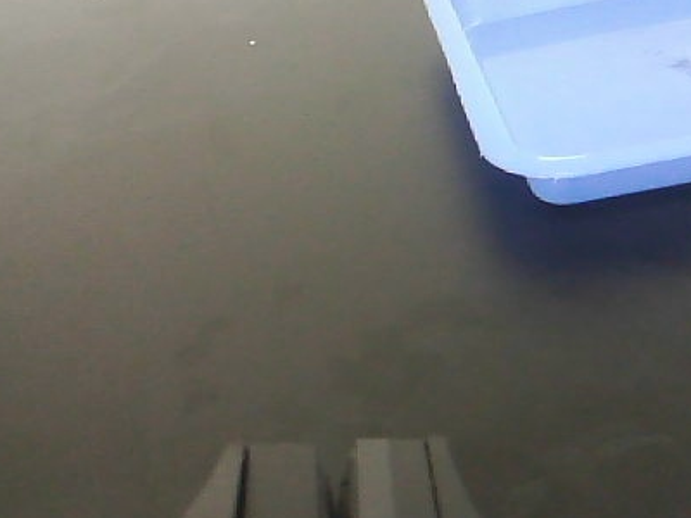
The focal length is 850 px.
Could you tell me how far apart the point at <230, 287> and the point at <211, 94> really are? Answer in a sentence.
As the crow flies, the point at <230, 287> to the point at <211, 94> is 8.1 in.
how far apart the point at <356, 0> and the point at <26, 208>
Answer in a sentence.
Taking depth into account, the point at <356, 0> and the point at <26, 208> are 11.3 in apart.
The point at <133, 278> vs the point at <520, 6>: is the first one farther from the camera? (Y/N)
N
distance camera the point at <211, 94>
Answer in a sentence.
The z-distance from the camera to the point at <211, 94> is 21.2 in.
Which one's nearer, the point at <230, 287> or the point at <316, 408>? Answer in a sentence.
In the comparison between the point at <230, 287> and the point at <316, 408>, the closer to the camera is the point at <316, 408>.
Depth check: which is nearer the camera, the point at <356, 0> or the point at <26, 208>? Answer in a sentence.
Between the point at <26, 208> and the point at <356, 0>, the nearer to the camera turns out to be the point at <26, 208>.
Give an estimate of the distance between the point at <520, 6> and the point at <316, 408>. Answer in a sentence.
Measured in 3D, the distance from the point at <520, 6> to the point at <316, 408> is 13.2 in.
